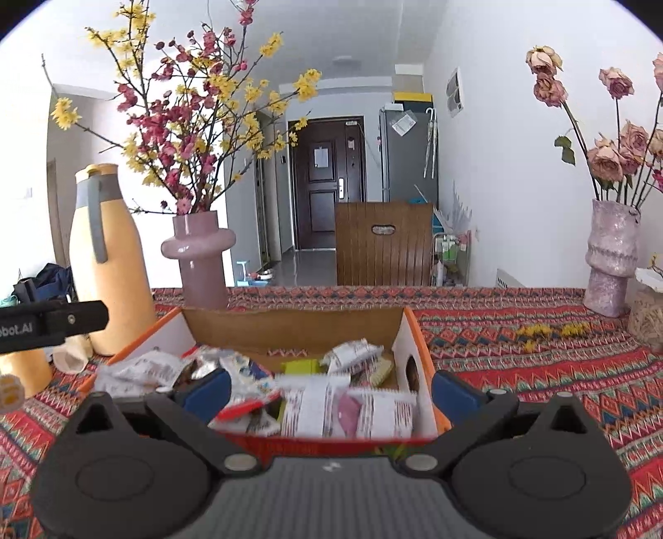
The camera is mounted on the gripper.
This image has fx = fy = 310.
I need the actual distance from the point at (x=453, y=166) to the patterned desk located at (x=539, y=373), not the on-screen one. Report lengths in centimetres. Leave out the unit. 227.3
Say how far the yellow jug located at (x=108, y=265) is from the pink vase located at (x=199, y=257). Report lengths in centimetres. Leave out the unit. 17.2
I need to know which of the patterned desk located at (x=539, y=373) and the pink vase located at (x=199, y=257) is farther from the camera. pink vase
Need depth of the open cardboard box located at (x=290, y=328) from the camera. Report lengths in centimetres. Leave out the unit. 40.6
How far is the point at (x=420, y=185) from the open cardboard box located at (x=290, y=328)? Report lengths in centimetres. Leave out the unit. 284.0
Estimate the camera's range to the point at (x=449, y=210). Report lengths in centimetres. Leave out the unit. 242.6
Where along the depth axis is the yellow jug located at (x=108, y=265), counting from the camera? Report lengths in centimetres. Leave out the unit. 37.3
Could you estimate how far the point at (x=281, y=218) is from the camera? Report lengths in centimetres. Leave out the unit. 401.5
